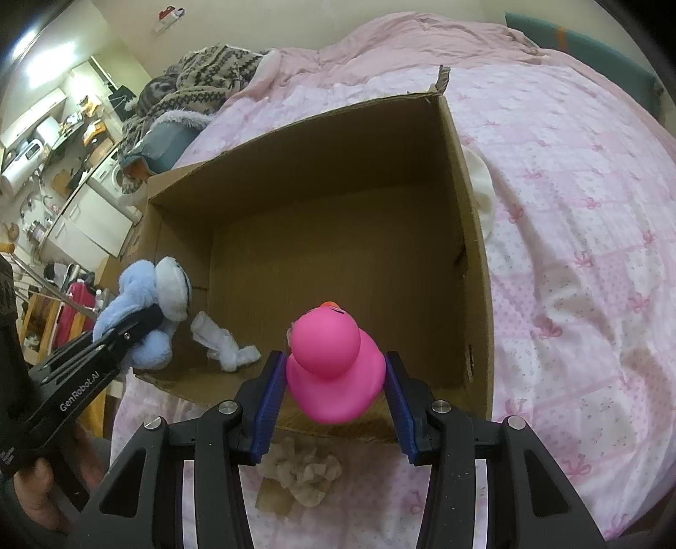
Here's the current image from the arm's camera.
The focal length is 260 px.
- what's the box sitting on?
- a bed with a pink patterned cover
- In terms of distance from the camera, does the pink rubber duck seen at (334, 363) exceed the spot seen at (304, 469)?
- nope
- Give me the range from the camera to the white cloth seen at (480, 190). (Unit: inches)
- 8.7 inches
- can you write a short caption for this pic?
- A gripper holds a pink rubber duck by an open cardboard box while another gripper holds a light blue plush toy.
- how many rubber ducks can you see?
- just one
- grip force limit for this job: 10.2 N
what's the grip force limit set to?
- 10.2 N
